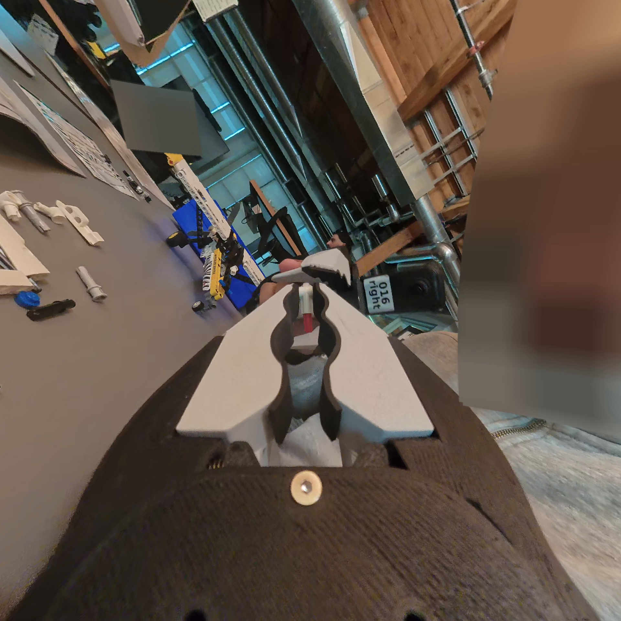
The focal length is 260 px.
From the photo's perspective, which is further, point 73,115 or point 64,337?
point 73,115

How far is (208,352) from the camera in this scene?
0.287 feet

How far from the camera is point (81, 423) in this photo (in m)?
0.10

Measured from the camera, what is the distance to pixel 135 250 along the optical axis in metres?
0.28

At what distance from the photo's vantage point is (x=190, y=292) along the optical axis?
14.22 inches

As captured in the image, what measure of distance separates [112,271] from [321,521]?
0.23 meters

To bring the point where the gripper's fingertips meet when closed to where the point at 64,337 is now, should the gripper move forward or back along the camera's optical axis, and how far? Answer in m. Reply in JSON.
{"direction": "back", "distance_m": 0.032}

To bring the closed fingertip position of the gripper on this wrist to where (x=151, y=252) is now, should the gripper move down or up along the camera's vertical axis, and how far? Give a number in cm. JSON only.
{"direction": "up", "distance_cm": 5.7}

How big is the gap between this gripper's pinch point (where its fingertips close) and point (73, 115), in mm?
520

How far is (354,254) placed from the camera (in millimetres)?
4784

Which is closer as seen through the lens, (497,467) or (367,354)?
(497,467)

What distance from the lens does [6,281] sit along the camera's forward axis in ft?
0.34

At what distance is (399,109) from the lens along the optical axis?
275.9cm

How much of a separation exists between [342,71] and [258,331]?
3.36 meters

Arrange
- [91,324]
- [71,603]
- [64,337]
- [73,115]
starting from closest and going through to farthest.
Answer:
[71,603]
[64,337]
[91,324]
[73,115]

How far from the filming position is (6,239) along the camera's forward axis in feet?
0.38

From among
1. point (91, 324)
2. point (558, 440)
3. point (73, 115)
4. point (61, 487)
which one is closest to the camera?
point (61, 487)

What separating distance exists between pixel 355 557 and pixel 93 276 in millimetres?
212

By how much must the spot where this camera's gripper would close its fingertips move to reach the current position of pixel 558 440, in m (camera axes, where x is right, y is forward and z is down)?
(0.198, 0.056, 0.118)

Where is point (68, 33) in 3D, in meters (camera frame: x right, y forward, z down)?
(-1.386, 1.494, -1.586)

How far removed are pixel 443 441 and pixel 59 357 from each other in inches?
5.85

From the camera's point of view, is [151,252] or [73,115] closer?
[151,252]

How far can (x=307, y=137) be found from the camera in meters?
4.57

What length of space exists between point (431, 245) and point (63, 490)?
3074 mm

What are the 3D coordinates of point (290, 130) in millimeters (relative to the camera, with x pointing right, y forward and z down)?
(-354, 4710, -3248)

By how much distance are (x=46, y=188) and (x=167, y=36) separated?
0.38 metres

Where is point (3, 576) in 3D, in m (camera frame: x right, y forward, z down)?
(-0.073, 0.062, 0.063)
